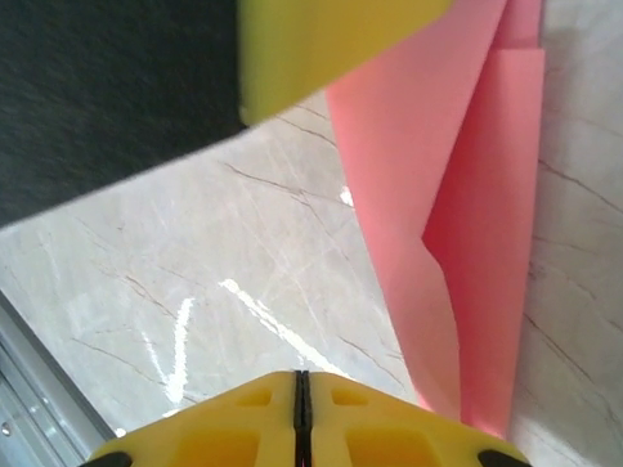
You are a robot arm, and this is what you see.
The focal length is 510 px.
- How far would I have to move to get from the surface at (537, 88) to the surface at (484, 322) in a straight line?
A. 2.6 centimetres
B. 4.3 centimetres
- B
- How far would I have to move to get from the surface at (399, 420) to the surface at (563, 171) in a straight line?
A. 2.3 centimetres
B. 4.5 centimetres
C. 1.1 centimetres
- B
- How far would I have to move to get from the surface at (455, 237) to the surface at (318, 301) in a straight line?
A. 4.1 centimetres
B. 1.9 centimetres
- A
- Which sits in front relative to the camera, the surface at (318, 301) or the surface at (563, 171)?
A. the surface at (563, 171)
B. the surface at (318, 301)
- A
- Can you tell me whether the surface at (399, 420) or the surface at (455, 237) is closer to the camera?
A. the surface at (455, 237)
B. the surface at (399, 420)
- B
- Give the depth of the surface at (537, 88) relative to the camera.
A. 3.6 centimetres
B. 7.8 centimetres
- B
- Say the depth of the surface at (484, 322).
A. 9.5 centimetres
B. 14.5 centimetres
C. 6.3 centimetres
- A
- Depth to the surface at (341, 169), please.
A. 10.7 centimetres
B. 18.7 centimetres
- A
